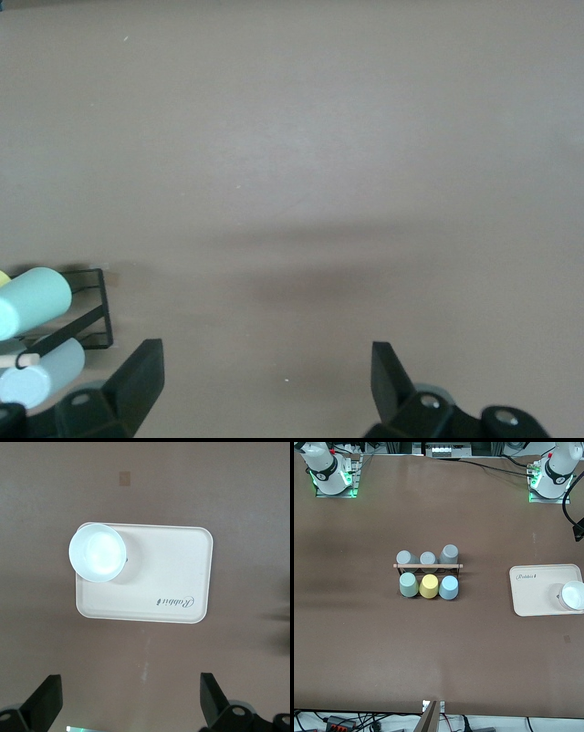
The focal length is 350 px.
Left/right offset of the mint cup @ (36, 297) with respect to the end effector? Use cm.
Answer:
left: 31.0 cm
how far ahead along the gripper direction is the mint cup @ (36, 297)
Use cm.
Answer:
about 27.3 cm
